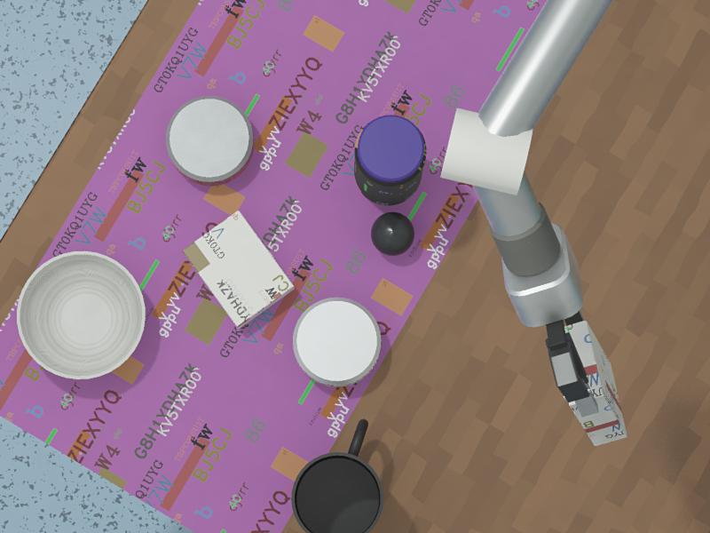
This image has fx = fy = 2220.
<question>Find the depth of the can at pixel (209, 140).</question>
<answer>216 cm</answer>
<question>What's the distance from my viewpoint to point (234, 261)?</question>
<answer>215 cm</answer>
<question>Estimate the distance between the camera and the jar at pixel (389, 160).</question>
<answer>204 cm</answer>
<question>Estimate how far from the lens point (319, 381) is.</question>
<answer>213 cm</answer>
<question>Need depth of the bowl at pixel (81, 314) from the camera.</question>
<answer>217 cm</answer>
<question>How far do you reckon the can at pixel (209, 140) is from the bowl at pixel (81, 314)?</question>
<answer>21 cm</answer>
